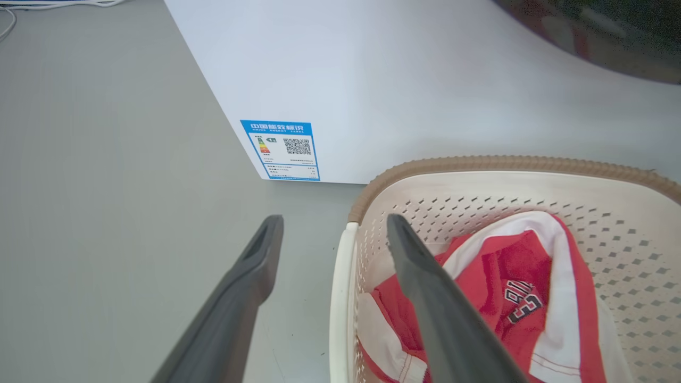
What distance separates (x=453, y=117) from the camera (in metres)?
0.24

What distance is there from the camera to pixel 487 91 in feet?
0.68

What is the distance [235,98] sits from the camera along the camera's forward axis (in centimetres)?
24.5

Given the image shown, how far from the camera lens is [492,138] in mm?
254

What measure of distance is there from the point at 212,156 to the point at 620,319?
1.867 feet

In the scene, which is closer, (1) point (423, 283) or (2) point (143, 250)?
(1) point (423, 283)

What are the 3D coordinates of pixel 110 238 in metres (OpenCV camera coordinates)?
(-0.348, 0.056, 0.380)

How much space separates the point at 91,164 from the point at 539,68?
0.65 metres

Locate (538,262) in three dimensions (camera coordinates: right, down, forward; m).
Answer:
(0.196, 0.060, 0.250)

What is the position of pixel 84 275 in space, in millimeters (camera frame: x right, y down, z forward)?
(-366, 106, 354)

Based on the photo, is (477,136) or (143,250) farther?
(143,250)

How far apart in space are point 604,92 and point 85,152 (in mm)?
735

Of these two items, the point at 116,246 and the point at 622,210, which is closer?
the point at 622,210

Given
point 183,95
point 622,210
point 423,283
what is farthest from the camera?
point 183,95

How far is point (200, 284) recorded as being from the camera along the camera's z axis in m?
0.34

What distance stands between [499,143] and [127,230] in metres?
0.51

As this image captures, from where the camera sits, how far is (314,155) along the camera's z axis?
312 millimetres

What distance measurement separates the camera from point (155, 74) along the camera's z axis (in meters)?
0.55

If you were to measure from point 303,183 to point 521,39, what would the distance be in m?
0.30

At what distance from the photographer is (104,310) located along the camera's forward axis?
32.8cm

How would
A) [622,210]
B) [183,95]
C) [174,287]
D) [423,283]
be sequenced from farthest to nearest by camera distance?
1. [183,95]
2. [174,287]
3. [622,210]
4. [423,283]

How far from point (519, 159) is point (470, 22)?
125 millimetres

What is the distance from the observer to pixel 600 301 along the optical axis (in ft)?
0.84
